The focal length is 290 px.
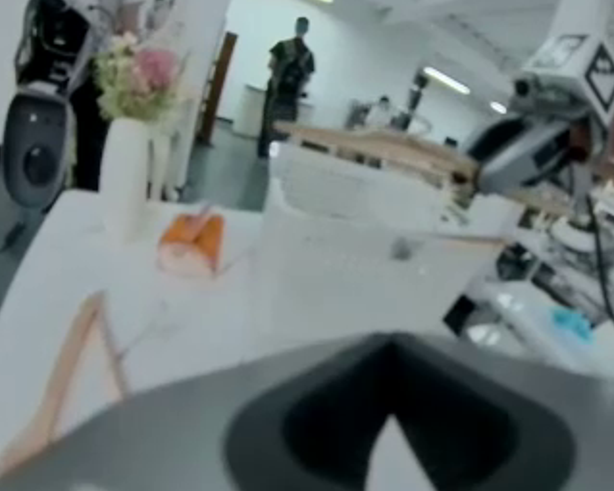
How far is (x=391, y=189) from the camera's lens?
580 mm

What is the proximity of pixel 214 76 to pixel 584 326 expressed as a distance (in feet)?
13.02

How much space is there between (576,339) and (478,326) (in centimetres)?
63.1

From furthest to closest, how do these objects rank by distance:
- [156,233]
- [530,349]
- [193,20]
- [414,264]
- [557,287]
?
[557,287] → [193,20] → [530,349] → [156,233] → [414,264]

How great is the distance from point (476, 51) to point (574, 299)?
11.367 feet

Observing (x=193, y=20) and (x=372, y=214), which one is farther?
(x=193, y=20)

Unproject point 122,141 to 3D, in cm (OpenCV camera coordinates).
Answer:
(-28.1, -14.0, 40.2)

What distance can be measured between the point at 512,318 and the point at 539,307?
0.35 meters

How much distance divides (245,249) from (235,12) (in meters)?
4.16

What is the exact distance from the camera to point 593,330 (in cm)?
134.8

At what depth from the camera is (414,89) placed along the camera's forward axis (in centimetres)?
413.7

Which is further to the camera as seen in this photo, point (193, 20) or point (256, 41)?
point (256, 41)

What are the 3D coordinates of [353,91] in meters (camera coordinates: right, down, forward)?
(0.635, -2.393, 4.079)

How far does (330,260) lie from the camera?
1.133 ft

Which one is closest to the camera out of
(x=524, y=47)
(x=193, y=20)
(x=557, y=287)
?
(x=193, y=20)

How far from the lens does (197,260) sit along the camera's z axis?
469 millimetres

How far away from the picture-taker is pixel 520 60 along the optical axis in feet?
9.62

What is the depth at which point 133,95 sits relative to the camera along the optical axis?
369 millimetres

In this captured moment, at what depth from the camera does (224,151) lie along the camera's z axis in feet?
10.67

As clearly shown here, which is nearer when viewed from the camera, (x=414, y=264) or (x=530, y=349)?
(x=414, y=264)

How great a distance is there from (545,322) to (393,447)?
166.6 cm

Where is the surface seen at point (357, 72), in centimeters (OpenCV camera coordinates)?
(66.6, -265.6, 391.7)

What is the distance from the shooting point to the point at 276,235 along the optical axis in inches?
12.95
